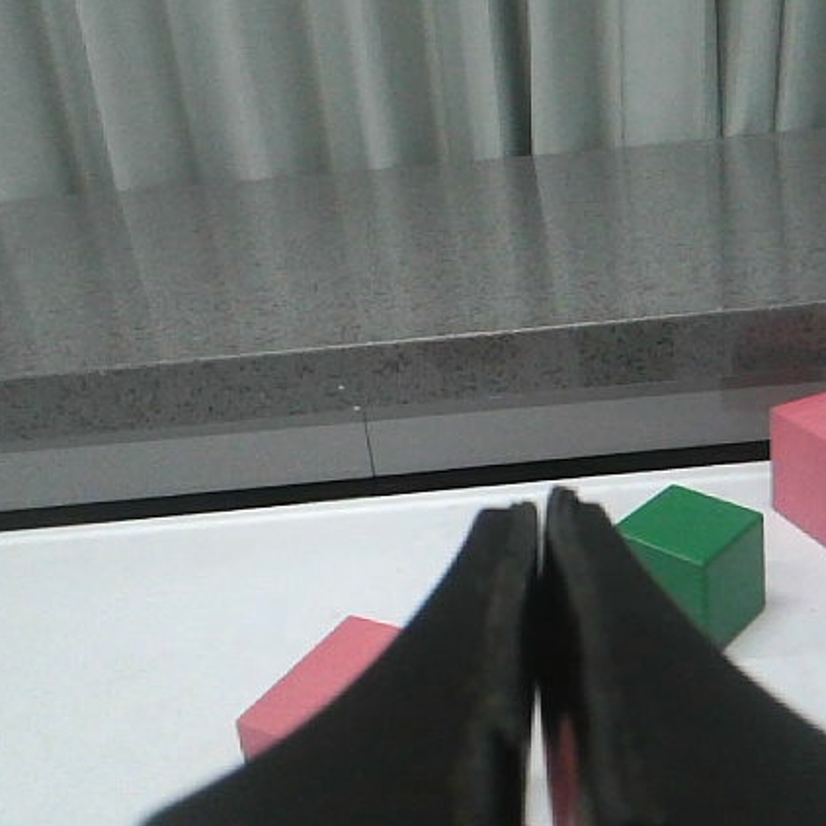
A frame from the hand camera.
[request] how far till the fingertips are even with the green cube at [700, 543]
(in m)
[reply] 0.246
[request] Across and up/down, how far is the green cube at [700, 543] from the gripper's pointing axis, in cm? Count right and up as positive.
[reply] 7.1, -14.3
